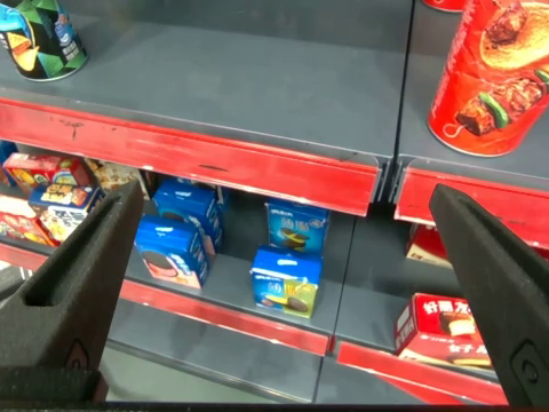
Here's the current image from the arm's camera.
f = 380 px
From the lens, the red can seen at (511, 74) is about 22.7cm away.
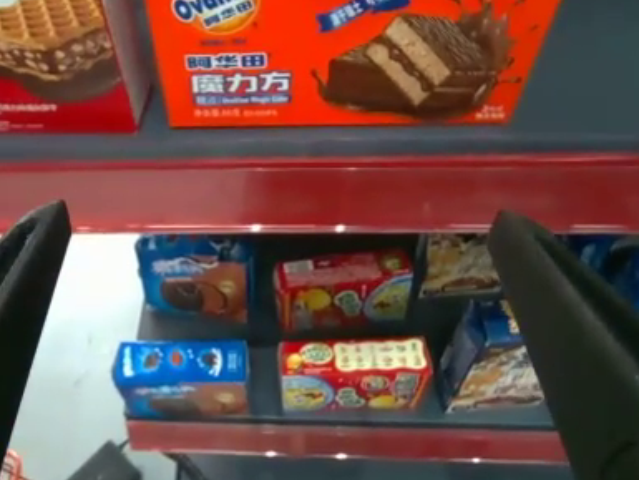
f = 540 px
From the lens, the spot at pixel (317, 140) is about 26.5cm away.
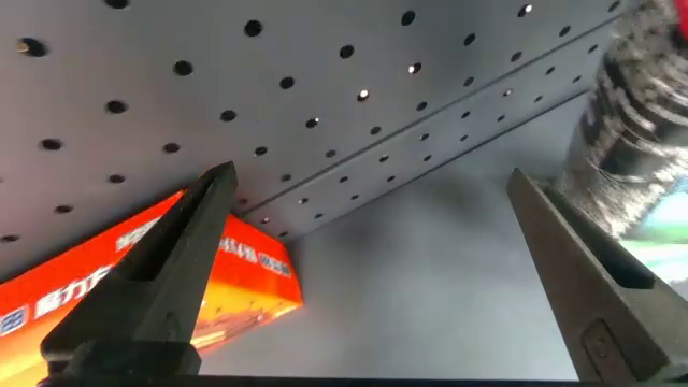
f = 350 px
From the lens, the spot at pixel (145, 278) is about 8.3cm away.
